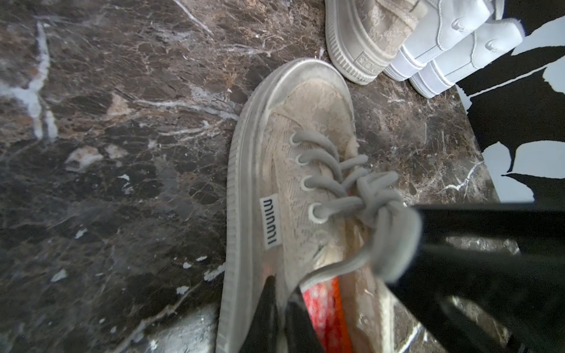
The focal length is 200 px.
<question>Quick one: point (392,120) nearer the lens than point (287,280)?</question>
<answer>No</answer>
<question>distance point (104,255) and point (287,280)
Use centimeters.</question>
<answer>10.5 centimetres</answer>
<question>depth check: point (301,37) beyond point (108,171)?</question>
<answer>Yes</answer>
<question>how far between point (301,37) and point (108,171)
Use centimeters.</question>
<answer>22.4 centimetres</answer>
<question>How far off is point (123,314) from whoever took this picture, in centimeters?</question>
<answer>10.8 centimetres</answer>
